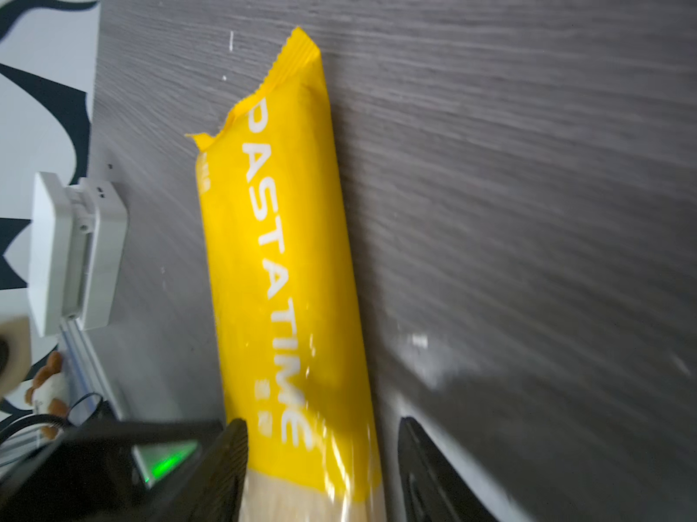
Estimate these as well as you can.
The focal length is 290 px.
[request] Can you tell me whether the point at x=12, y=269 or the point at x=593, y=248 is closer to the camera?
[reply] point at x=593, y=248
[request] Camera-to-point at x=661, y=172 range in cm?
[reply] 7.6
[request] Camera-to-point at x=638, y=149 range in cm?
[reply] 7.8
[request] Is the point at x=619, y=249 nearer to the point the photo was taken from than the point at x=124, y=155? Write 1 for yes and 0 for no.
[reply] 1
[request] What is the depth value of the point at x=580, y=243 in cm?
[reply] 8.4
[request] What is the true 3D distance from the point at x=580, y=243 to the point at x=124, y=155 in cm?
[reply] 32.6
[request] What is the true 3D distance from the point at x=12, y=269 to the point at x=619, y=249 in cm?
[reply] 58.7
